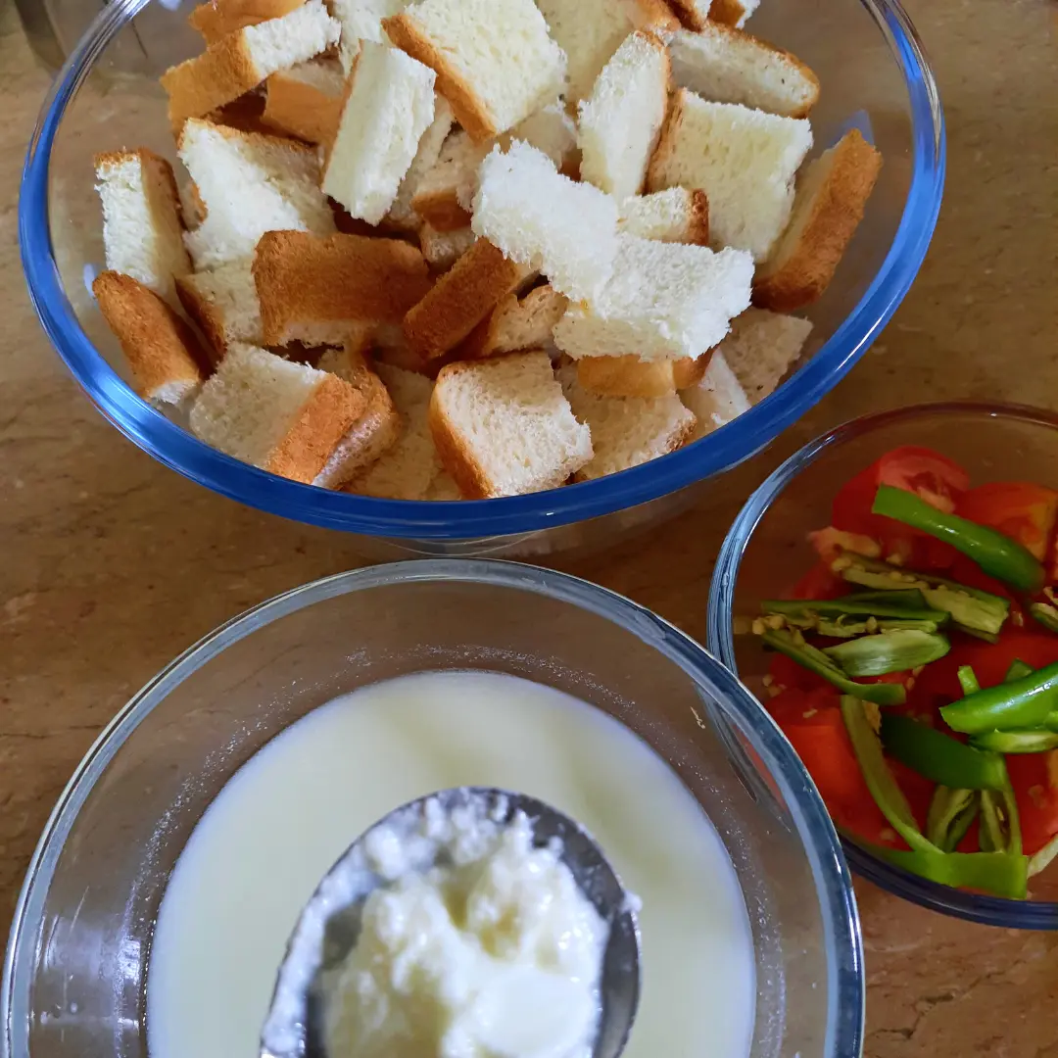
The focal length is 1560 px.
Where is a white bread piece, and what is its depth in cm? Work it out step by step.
Position in the image: (659, 303)
Edges: (555, 339), (752, 271)
Size in pixels = sqrt((752 - 555)^2 + (339 - 271)^2) = 208 px
Actual size: about 4.3 cm
Depth = focal length * actual size / size in pixels = 1560 * 4.3 / 208 = 32.2 cm
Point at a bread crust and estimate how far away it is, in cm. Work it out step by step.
Position in the image: (821, 228)
Edges: (775, 309), (870, 144)
Size in pixels = sqrt((870 - 775)^2 + (309 - 144)^2) = 190 px
Actual size: about 4.1 cm
Depth = focal length * actual size / size in pixels = 1560 * 4.1 / 190 = 33.7 cm
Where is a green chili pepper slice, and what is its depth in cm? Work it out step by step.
Position in the image: (964, 538)
Edges: (875, 493), (1044, 580)
Size in pixels = sqrt((1044 - 875)^2 + (580 - 493)^2) = 190 px
Actual size: about 3.9 cm
Depth = focal length * actual size / size in pixels = 1560 * 3.9 / 190 = 32.0 cm
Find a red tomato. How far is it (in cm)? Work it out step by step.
Position in the image: (912, 479)
Edges: (837, 528), (966, 474)
Size in pixels = sqrt((966 - 837)^2 + (528 - 474)^2) = 140 px
Actual size: about 3.0 cm
Depth = focal length * actual size / size in pixels = 1560 * 3.0 / 140 = 33.4 cm
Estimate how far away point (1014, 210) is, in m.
0.385
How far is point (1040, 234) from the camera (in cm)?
38.2
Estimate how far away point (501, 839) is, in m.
0.312
